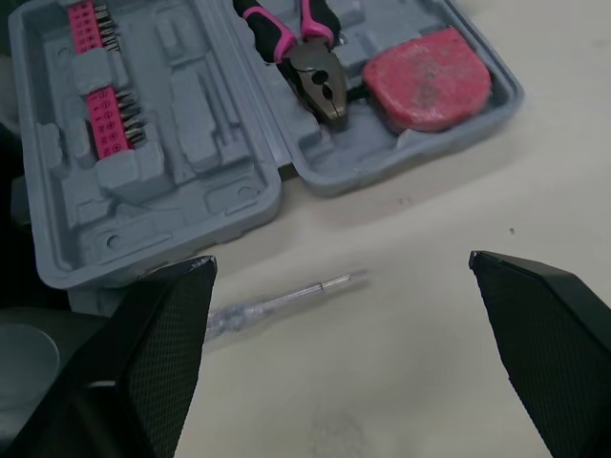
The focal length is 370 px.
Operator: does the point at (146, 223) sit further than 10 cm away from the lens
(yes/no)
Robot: yes
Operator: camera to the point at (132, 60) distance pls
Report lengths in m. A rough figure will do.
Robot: approx. 0.23 m
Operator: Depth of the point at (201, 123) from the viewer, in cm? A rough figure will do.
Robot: approx. 20 cm
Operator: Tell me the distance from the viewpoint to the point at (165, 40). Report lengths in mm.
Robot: approx. 230 mm
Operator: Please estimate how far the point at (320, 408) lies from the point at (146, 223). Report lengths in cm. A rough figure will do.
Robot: approx. 12 cm
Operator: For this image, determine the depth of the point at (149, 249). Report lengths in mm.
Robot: approx. 172 mm
